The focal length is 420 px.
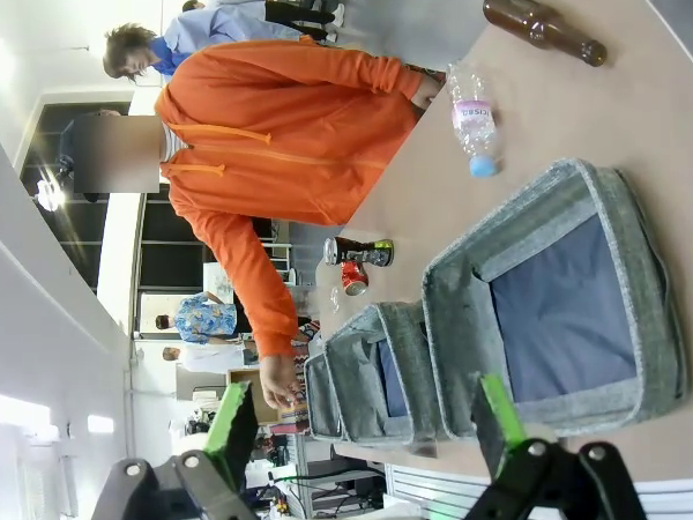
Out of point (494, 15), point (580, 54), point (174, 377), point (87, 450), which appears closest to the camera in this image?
point (580, 54)

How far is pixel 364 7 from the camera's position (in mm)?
3222

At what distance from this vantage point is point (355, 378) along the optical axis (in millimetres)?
837

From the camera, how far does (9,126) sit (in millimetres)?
3705

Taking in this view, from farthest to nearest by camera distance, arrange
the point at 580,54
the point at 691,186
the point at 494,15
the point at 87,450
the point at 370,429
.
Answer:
1. the point at 87,450
2. the point at 370,429
3. the point at 494,15
4. the point at 580,54
5. the point at 691,186

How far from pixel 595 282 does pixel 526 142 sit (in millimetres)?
196

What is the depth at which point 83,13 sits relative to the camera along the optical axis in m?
3.504

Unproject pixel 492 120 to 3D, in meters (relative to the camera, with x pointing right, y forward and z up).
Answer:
(0.194, 0.510, 0.187)

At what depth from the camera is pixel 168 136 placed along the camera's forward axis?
901 mm

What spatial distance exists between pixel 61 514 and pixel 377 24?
457.3 cm

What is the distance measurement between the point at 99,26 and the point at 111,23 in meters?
0.153

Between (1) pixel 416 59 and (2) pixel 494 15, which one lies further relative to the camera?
(1) pixel 416 59

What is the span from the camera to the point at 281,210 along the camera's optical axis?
102.5 centimetres

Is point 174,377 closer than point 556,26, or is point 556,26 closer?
point 556,26

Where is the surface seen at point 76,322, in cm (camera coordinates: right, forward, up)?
(-260.5, 337.8, -59.2)

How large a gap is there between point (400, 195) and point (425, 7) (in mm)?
2136

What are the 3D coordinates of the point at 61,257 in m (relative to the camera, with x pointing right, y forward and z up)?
(-2.538, 3.087, 0.038)

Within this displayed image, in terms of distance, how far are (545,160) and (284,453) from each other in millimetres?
2539

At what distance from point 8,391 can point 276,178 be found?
244.5 centimetres

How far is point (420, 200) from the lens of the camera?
708 mm

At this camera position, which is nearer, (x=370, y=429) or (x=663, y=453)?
(x=663, y=453)

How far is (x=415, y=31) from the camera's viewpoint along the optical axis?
2.387m

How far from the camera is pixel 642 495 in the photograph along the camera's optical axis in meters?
0.370
